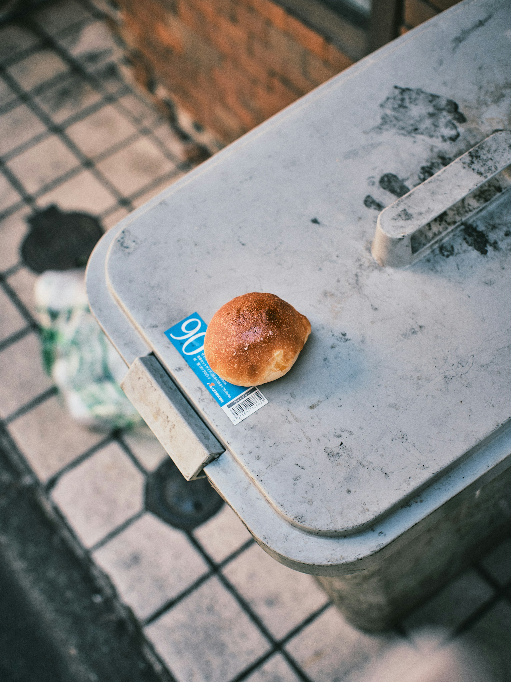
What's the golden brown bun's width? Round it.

The real-world width of the golden brown bun is close to 10 cm.

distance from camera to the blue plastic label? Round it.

Seen from the camera, the blue plastic label lies at a depth of 79 cm.

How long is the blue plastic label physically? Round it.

The estimate for the length of the blue plastic label is 11 cm.

